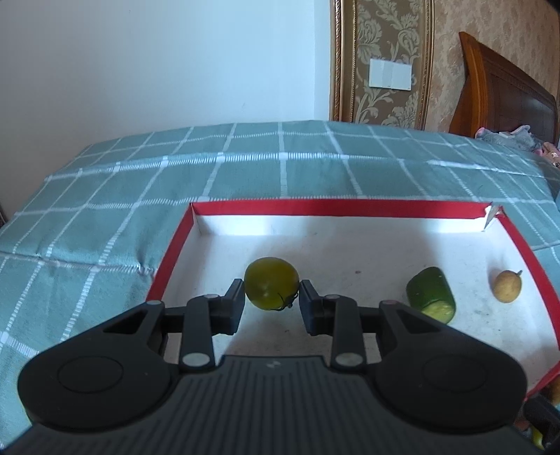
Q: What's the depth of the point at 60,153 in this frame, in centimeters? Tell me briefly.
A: The point at 60,153 sits 59.3 centimeters from the camera.
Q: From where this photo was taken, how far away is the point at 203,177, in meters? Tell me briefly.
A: The point at 203,177 appears at a camera distance of 0.322 meters.
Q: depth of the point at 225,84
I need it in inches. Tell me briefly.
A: The point at 225,84 appears at a camera distance of 25.1 inches.
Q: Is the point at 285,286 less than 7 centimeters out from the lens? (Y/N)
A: N
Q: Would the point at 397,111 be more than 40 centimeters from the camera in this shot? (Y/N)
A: Y
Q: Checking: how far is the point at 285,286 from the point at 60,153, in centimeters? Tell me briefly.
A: Going straight from the point at 285,286 to the point at 60,153 covers 84.8 centimeters.
